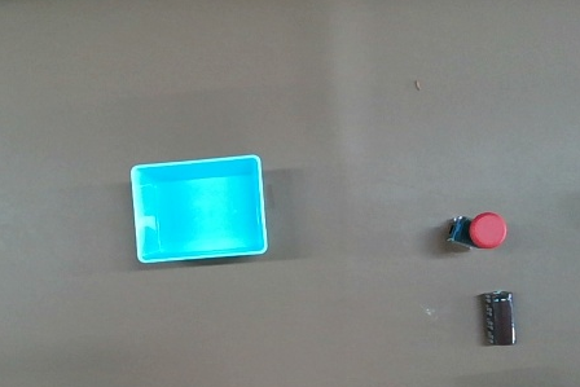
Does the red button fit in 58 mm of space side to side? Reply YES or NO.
YES

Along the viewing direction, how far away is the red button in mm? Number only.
532

